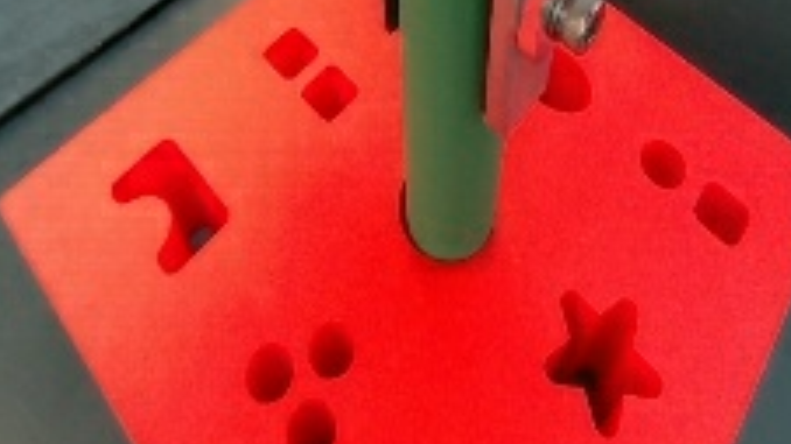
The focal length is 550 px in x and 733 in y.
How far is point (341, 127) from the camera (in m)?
0.22
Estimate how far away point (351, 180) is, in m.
0.20
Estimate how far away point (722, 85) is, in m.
0.30
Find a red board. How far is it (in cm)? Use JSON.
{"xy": [320, 403], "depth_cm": 16.9}
